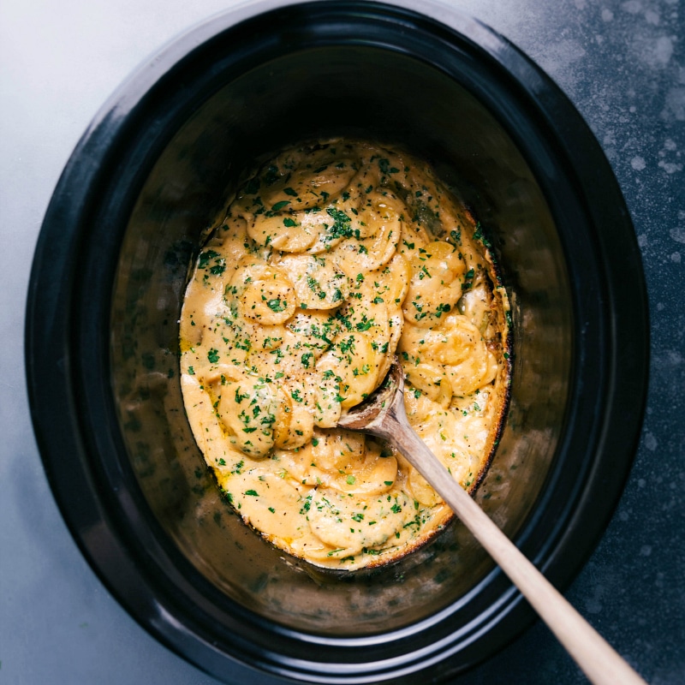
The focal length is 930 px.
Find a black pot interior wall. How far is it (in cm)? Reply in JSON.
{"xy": [163, 277], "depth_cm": 45.4}
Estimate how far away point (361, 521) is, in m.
0.468
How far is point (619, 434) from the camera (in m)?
0.396
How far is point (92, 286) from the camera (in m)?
0.391
